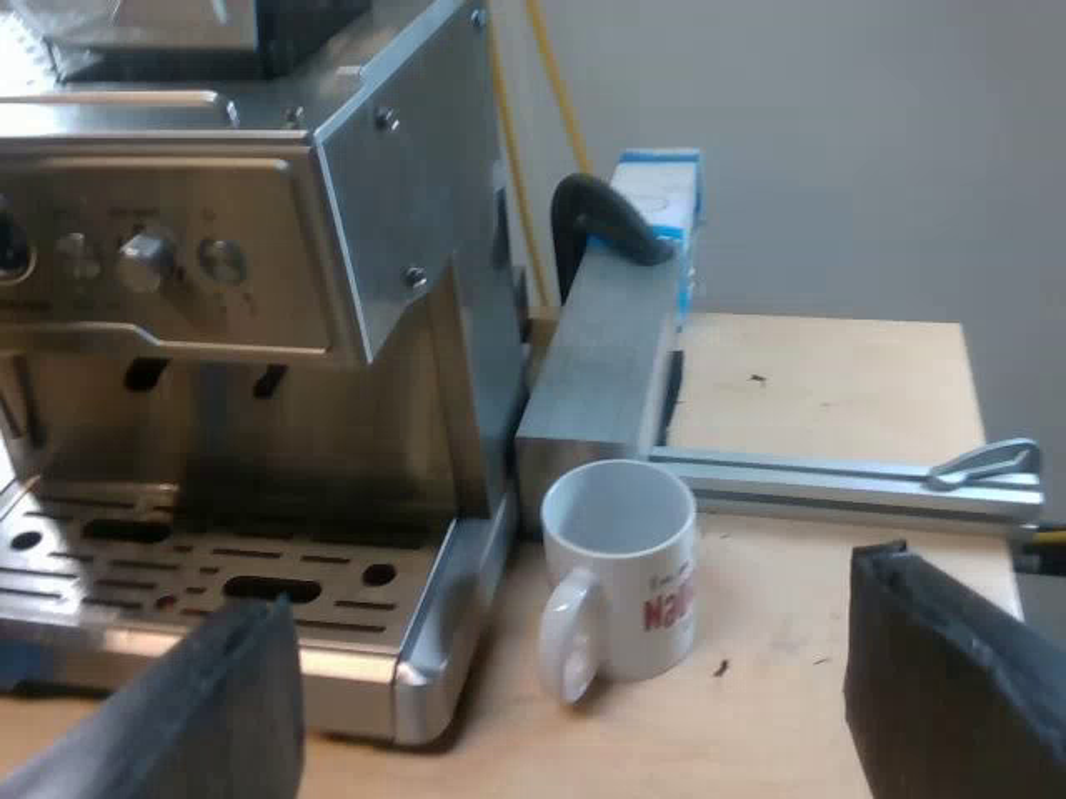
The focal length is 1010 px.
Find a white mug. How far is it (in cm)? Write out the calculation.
Pixel: (617, 516)
Edges: (617, 678), (620, 462)
Apparent span = √((620 - 617)² + (678 - 462)²) = 216 px
True span ≈ 11.8 cm
Distance = focal length × true span / apparent span = 1010 × 11.8 / 216 = 55.2 cm
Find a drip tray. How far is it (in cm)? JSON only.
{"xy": [112, 570], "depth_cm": 58.2}
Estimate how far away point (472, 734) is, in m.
0.54
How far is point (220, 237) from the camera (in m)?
0.39
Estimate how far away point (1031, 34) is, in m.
1.03
